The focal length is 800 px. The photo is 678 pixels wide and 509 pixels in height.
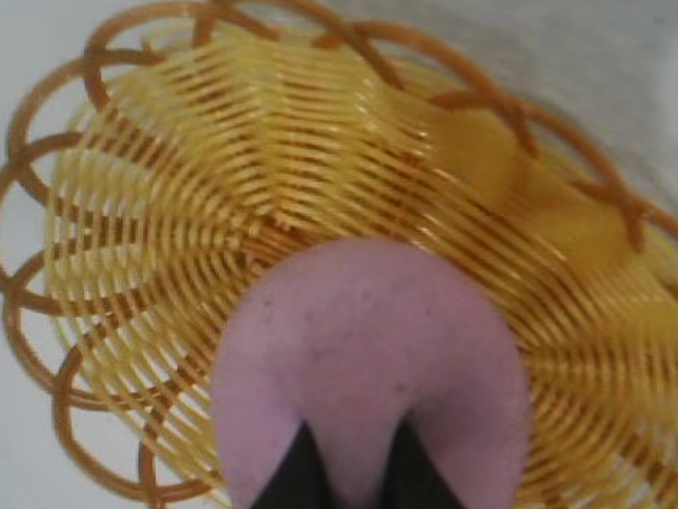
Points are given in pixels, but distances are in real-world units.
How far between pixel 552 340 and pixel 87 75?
147 millimetres

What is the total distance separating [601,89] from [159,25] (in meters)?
0.12

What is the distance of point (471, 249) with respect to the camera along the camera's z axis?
0.20 m

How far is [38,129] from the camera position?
242 mm

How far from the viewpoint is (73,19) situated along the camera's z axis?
0.23 meters

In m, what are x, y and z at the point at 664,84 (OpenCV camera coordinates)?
(0.082, -0.043, 0.201)

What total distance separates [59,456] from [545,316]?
16.7 cm

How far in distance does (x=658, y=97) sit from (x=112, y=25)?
0.15 metres

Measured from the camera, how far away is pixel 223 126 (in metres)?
0.20

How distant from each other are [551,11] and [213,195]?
3.87 inches

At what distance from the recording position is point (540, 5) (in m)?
0.20

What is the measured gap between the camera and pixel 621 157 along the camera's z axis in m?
0.21

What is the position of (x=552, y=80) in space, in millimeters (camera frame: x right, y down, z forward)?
(55, -45, 205)

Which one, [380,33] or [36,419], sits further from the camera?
[36,419]

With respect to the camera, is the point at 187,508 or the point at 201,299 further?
the point at 187,508

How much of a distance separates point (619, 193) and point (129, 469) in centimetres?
17.3

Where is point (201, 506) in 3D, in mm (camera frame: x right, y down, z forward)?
(-45, 82, 260)

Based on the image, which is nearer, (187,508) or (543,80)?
(543,80)

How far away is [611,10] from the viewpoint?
20.0cm

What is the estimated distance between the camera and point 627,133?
0.20m

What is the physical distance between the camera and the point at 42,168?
243 mm
